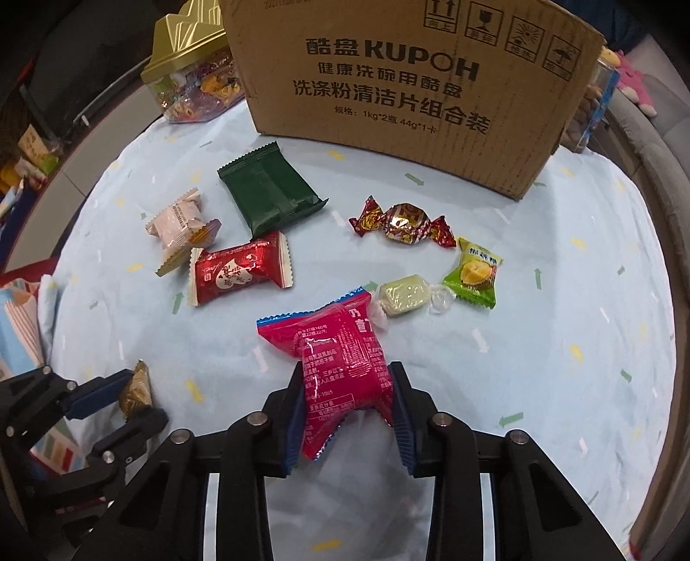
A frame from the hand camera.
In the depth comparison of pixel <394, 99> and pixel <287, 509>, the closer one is pixel <287, 509>.
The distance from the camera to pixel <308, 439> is 4.0 inches.
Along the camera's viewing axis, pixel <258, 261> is 5.3 inches out.
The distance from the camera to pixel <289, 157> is 7.4 inches.
